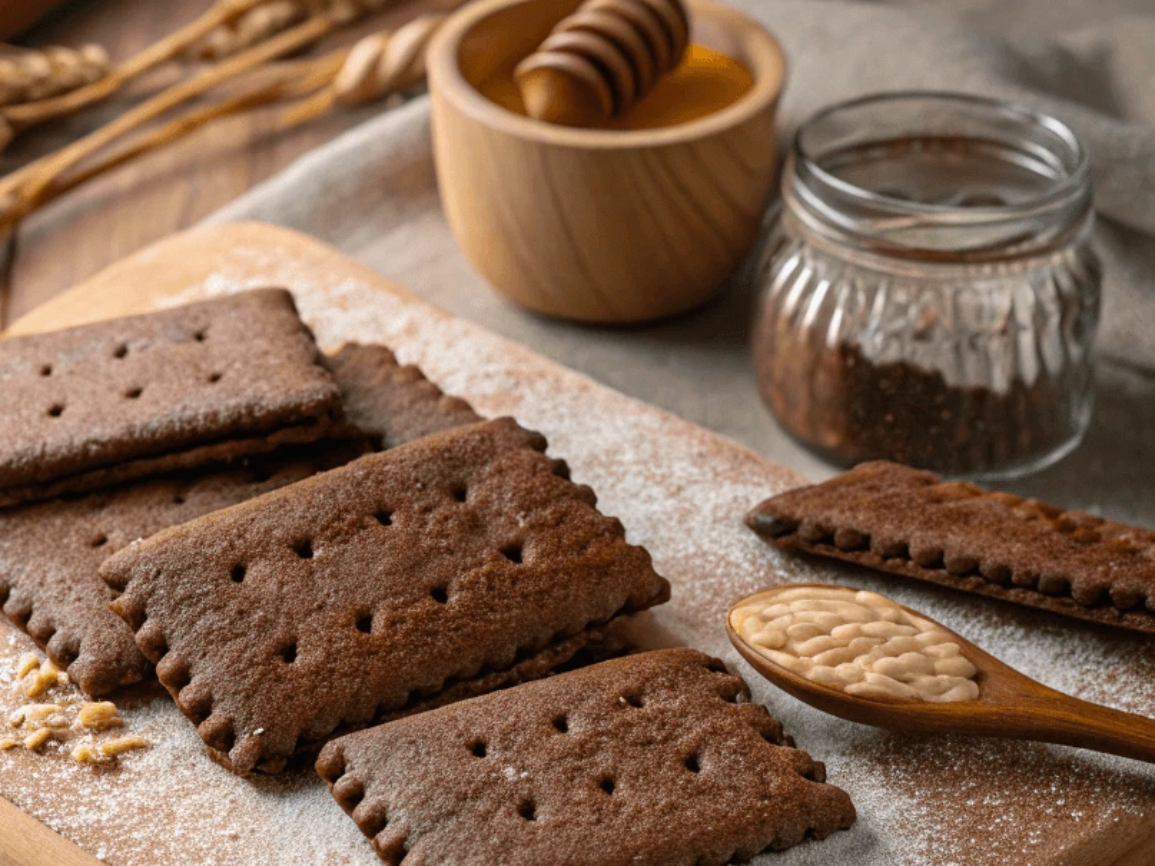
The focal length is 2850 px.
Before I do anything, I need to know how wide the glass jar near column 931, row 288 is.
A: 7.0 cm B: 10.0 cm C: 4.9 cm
A
